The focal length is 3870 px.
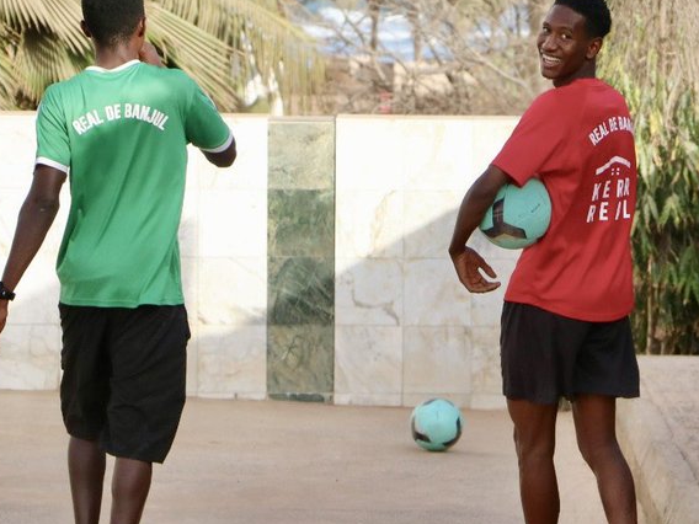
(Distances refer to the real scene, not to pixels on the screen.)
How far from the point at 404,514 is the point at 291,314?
656cm

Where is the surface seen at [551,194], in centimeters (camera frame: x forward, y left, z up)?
(1067, -56, 19)

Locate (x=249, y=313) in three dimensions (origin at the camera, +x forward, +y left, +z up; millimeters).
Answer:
(22037, 570, -290)

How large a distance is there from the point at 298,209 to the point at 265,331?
0.74m

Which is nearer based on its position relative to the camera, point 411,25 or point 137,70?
point 137,70

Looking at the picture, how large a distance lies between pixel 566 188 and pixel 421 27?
4046cm

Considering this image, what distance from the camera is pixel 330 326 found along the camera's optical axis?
22056 millimetres

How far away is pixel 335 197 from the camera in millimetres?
21853

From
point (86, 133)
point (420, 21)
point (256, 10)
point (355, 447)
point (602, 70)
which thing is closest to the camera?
point (86, 133)

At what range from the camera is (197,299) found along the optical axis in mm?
22013

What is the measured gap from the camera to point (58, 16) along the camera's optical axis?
26652 millimetres

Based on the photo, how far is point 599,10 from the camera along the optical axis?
35.9 ft

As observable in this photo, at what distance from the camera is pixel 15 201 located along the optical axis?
21734 mm

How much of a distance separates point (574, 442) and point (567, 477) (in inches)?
110

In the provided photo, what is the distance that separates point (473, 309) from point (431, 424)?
2983 millimetres

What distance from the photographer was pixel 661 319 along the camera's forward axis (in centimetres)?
2364

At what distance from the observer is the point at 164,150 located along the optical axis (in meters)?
11.3

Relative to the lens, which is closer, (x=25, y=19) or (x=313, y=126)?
(x=313, y=126)

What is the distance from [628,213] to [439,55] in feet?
137

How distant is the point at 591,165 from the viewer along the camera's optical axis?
10.7m

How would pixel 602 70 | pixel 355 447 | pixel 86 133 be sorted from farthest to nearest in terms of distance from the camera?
pixel 602 70, pixel 355 447, pixel 86 133

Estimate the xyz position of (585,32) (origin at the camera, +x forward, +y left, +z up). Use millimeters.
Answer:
(10834, -661, 644)

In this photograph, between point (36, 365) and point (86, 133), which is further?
point (36, 365)
